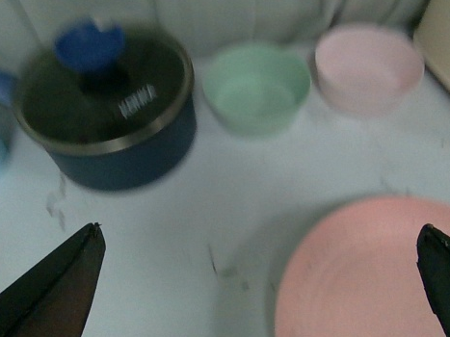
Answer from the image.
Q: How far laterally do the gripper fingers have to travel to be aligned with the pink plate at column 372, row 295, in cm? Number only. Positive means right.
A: +11.9
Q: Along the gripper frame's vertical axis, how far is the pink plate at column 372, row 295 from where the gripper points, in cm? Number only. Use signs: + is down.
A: +19.4
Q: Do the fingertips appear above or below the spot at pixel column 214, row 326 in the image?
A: above
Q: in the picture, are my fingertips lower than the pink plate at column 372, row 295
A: no
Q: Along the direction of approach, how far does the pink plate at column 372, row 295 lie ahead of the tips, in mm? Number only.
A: 133
